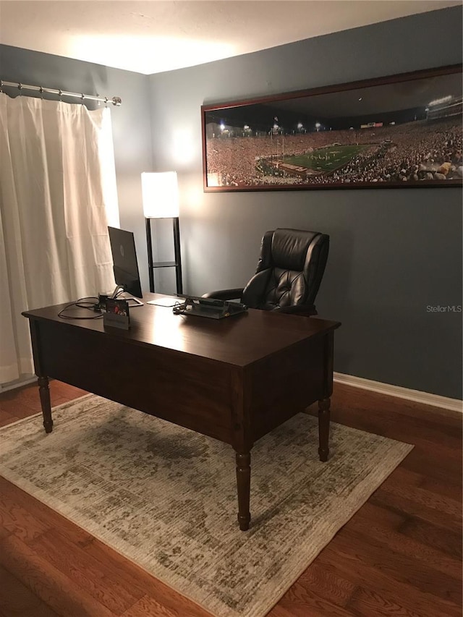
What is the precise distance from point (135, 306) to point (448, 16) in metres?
2.36

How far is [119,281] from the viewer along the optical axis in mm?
2895

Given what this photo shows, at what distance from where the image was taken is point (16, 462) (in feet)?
8.72

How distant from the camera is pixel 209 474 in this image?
249cm

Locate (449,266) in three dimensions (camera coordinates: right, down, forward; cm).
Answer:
(130, -25, 303)

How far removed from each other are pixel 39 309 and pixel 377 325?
2.14 meters

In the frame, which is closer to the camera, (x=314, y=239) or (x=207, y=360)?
(x=207, y=360)

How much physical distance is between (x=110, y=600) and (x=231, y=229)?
2836 mm

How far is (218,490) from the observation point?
236cm

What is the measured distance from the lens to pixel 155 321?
2.55m

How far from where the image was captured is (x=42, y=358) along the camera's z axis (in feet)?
9.37

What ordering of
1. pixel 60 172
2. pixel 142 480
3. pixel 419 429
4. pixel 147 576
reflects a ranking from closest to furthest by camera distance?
pixel 147 576 → pixel 142 480 → pixel 419 429 → pixel 60 172

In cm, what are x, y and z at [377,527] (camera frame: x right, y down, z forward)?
(61, 91, 211)

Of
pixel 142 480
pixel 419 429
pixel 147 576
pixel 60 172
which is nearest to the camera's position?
pixel 147 576

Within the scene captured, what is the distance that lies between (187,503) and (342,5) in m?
2.67

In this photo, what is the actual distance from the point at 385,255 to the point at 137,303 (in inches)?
62.8

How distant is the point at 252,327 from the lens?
238cm

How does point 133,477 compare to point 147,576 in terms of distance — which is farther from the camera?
point 133,477

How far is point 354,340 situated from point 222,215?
1.45m

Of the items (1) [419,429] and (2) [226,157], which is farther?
(2) [226,157]

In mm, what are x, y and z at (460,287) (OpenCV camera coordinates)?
(1361, -125, 3016)

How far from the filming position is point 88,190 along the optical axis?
389cm

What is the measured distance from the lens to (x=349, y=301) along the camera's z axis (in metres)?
3.49
